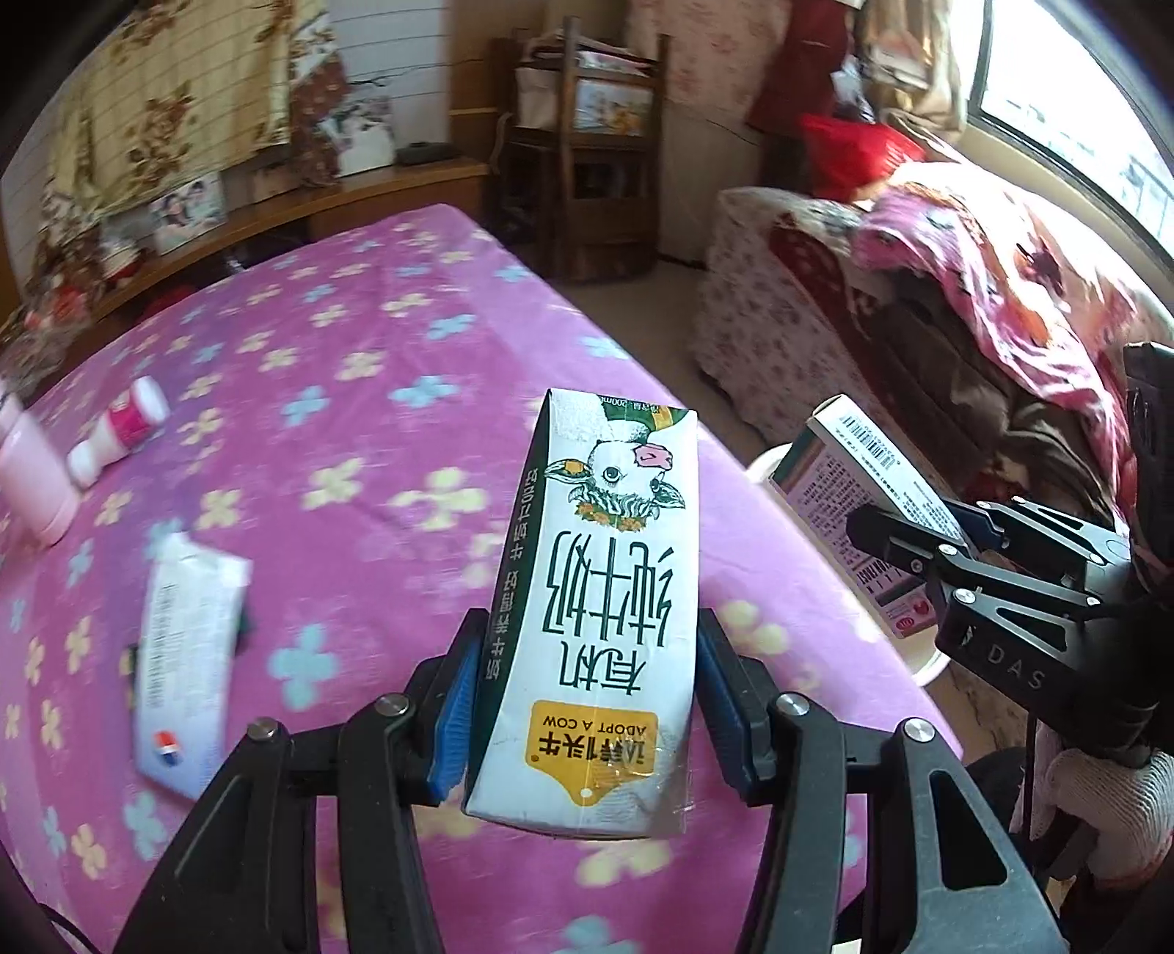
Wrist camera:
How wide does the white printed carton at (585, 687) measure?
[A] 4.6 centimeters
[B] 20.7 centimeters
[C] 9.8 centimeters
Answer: [A]
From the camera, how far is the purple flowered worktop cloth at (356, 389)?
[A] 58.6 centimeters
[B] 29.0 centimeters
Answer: [B]
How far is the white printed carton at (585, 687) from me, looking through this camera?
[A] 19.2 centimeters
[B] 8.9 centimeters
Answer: [B]
